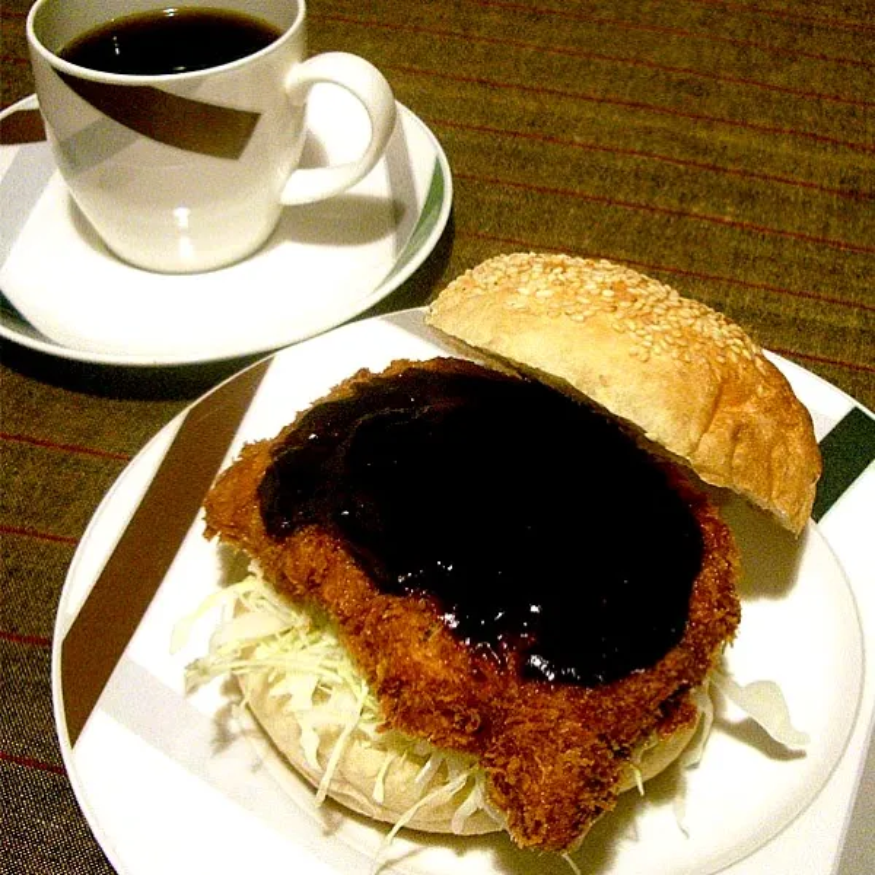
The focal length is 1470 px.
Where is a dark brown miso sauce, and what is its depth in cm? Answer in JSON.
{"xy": [496, 516], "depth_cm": 31.4}
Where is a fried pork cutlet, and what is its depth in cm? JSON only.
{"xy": [442, 635], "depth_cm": 31.0}
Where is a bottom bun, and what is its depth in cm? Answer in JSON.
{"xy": [404, 767], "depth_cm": 31.7}
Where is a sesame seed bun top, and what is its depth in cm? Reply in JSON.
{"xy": [645, 368], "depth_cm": 32.3}
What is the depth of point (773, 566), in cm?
36.1
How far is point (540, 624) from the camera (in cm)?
30.6
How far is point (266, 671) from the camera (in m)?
0.33
